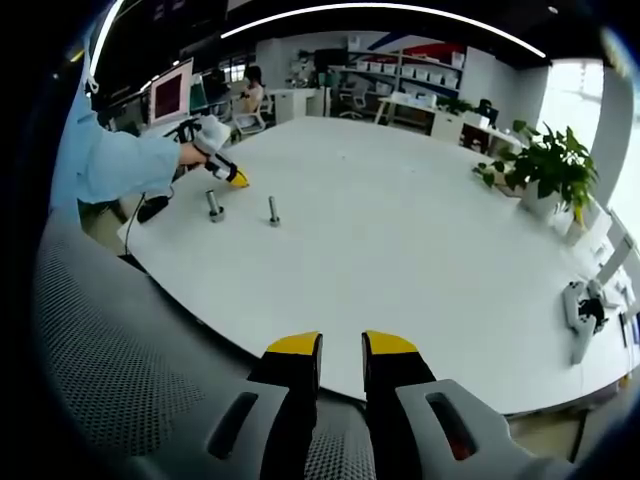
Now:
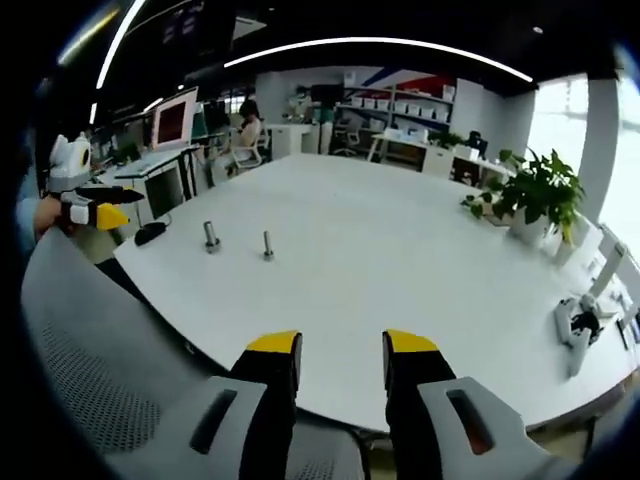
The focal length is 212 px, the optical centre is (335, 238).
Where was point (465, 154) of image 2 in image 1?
[475, 121]
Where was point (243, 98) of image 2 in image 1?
[243, 66]
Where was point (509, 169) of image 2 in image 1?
[521, 140]
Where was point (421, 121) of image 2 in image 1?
[429, 86]
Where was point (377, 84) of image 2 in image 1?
[383, 48]
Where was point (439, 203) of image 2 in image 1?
[449, 169]
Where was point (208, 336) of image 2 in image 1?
[214, 311]
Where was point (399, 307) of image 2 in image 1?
[409, 276]
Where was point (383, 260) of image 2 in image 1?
[393, 225]
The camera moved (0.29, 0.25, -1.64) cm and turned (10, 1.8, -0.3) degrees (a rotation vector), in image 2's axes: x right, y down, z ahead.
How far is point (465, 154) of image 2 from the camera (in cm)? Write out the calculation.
Match in image 1: (475, 121)
Lens distortion: too large to triangulate
Depth by eye ≈ 239.3 cm
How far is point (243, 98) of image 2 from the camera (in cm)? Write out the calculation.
Match in image 1: (243, 66)
Lens distortion: too large to triangulate
Depth by eye ≈ 493.6 cm
